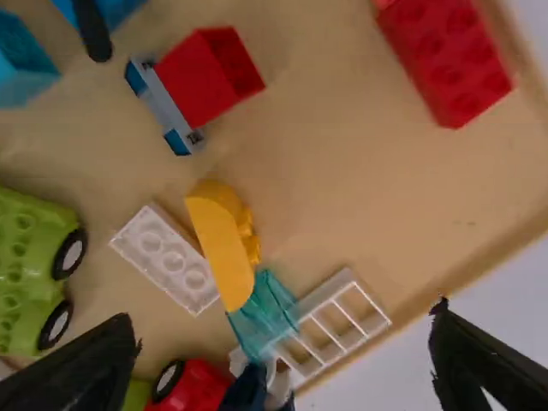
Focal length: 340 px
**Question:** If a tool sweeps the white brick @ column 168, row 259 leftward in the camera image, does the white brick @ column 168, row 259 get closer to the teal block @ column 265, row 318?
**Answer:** No.

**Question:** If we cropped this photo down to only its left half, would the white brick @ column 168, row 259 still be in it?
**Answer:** Yes.

